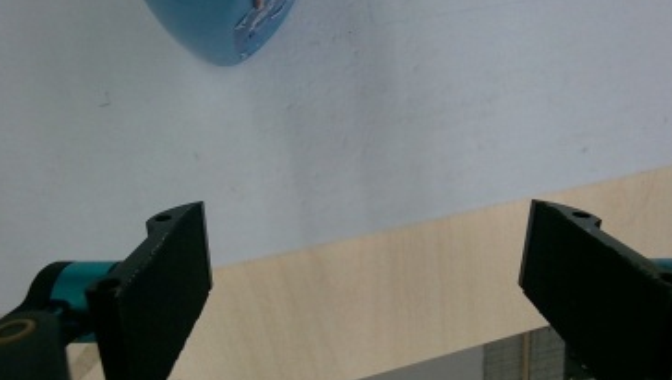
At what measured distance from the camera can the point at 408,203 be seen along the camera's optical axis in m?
0.26

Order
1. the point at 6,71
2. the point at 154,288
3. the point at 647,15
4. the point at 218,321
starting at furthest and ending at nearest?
1. the point at 647,15
2. the point at 218,321
3. the point at 6,71
4. the point at 154,288

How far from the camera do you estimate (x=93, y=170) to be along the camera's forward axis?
0.21 m

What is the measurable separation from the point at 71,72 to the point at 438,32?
0.664 ft

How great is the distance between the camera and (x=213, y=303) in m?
0.24

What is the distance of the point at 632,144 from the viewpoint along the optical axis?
0.28 meters

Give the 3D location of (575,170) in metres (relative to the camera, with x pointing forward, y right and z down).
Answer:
(0.279, 0.163, -0.013)

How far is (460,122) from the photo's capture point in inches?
9.98

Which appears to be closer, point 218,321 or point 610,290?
point 610,290

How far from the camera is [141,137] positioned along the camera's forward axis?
0.21 meters

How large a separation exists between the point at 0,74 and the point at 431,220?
0.25m

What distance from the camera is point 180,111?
21.6cm

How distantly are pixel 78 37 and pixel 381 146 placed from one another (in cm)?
17.2

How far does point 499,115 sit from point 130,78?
218 mm

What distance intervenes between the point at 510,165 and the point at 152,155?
221 millimetres

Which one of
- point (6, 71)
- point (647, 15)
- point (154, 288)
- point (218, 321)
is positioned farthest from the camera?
point (647, 15)

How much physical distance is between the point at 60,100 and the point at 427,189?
0.701ft

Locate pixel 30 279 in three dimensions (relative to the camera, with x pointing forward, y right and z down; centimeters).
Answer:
(21.4, -17.0, 5.0)

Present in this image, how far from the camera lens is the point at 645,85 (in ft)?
0.91

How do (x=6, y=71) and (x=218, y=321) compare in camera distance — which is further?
(x=218, y=321)

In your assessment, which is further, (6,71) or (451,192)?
(451,192)

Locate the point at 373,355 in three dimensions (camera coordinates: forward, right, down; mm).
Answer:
(275, 26, 114)

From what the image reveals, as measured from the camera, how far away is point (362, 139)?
24.1cm
